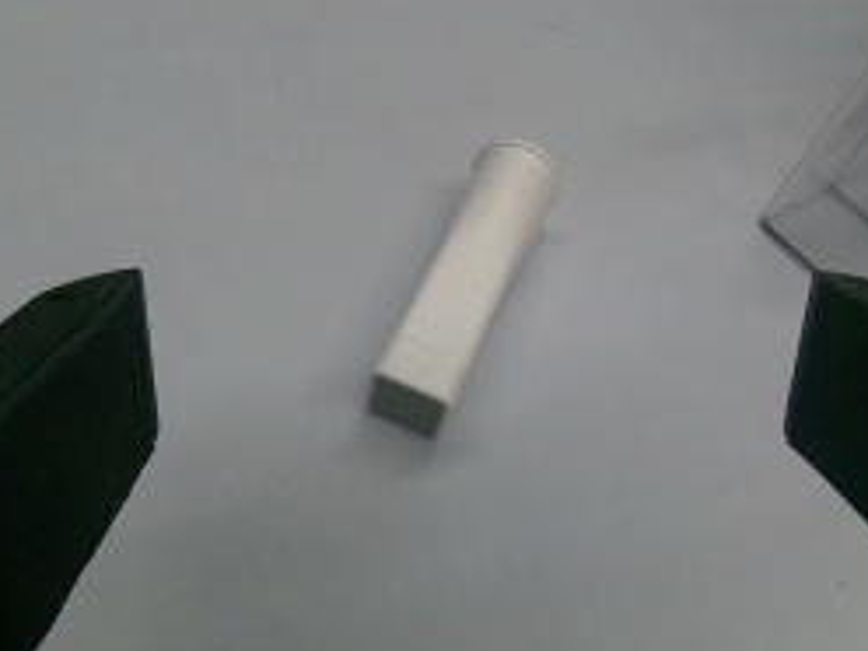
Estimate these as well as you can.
width of the white tube in scene: 2 centimeters.
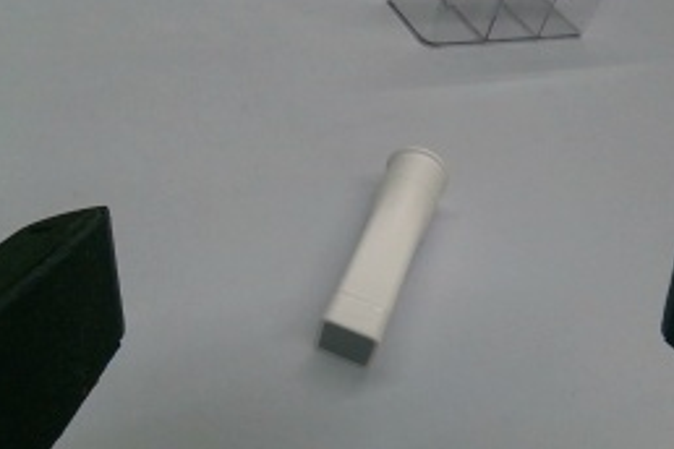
width of the tube in scene: 2 centimeters.
